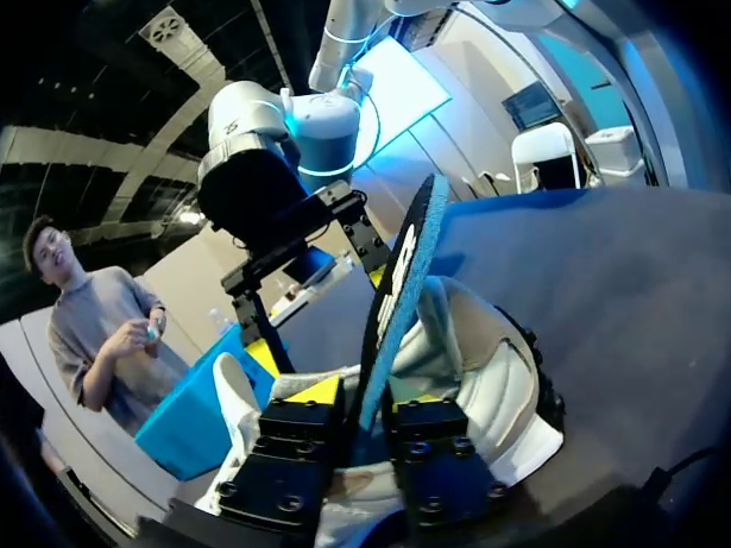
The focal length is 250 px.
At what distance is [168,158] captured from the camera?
3.279 meters

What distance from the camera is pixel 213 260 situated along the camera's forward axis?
91.52 inches

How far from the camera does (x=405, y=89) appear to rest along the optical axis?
4.494 feet

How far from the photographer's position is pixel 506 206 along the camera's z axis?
0.439 m

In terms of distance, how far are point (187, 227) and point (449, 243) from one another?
6.420 metres

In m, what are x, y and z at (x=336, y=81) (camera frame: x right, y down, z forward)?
(-0.071, -0.489, 0.498)

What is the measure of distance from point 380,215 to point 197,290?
195.5 centimetres

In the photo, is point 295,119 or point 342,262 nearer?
point 295,119

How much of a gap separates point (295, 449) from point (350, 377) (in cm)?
7.9

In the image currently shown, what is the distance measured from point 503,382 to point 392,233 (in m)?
2.182

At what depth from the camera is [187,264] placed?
2.126m

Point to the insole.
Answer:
(397, 287)

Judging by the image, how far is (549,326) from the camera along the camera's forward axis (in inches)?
6.56

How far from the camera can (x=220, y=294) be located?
2294mm

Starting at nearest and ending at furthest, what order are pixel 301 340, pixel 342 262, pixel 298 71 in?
pixel 301 340 → pixel 342 262 → pixel 298 71

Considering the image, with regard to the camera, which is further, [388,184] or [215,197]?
[388,184]

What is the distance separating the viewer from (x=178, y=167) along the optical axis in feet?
12.042

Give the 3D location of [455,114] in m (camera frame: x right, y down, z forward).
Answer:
(0.820, -1.454, 1.850)
